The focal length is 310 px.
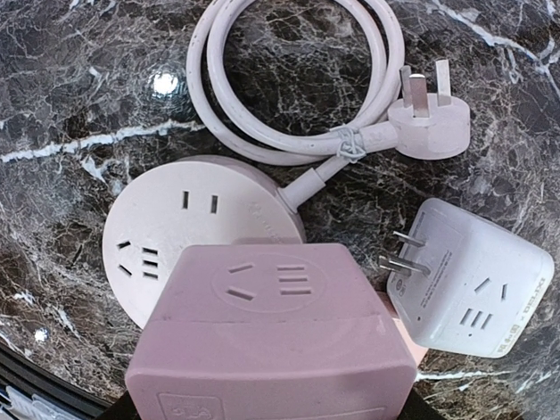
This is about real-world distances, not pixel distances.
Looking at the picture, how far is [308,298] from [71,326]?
0.683 ft

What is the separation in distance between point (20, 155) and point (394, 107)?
22.6cm

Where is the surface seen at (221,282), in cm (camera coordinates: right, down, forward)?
(-1.5, 1.9, 7.9)

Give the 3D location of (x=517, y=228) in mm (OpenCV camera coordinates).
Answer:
(146, 11, 149)

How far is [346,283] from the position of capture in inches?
3.15

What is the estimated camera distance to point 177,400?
0.160 ft

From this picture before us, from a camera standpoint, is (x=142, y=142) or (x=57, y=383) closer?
(x=142, y=142)

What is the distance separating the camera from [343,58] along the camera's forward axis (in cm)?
13.3

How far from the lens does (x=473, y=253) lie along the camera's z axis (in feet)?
0.31

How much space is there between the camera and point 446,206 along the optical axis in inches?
4.89

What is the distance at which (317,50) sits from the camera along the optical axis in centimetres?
13.3

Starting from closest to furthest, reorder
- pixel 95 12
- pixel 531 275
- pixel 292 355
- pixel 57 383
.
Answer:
1. pixel 292 355
2. pixel 531 275
3. pixel 95 12
4. pixel 57 383

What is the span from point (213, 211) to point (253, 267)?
0.04 m

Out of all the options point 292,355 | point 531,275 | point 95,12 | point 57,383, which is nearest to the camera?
point 292,355

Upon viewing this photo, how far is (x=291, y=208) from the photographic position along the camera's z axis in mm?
130

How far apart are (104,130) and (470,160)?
20.0cm

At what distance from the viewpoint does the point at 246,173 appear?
4.80 inches

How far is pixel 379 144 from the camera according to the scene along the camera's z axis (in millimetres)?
118

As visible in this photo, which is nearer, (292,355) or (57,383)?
(292,355)

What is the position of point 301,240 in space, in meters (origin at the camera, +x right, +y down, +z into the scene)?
(0.009, 0.013, 0.126)

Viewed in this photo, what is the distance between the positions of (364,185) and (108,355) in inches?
8.35

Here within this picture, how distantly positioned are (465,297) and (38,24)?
0.28m
